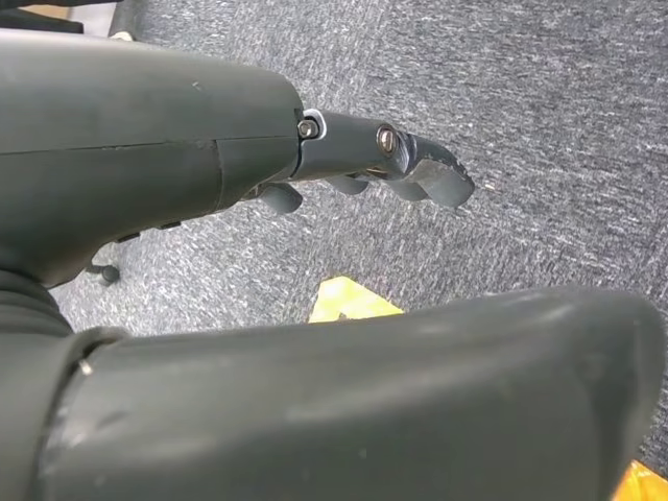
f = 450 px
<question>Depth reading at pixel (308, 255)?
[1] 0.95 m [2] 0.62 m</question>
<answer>1</answer>
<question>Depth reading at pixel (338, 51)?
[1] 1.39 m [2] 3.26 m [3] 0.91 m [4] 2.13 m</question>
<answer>3</answer>
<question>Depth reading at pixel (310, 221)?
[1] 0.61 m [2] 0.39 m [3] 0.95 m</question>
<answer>3</answer>
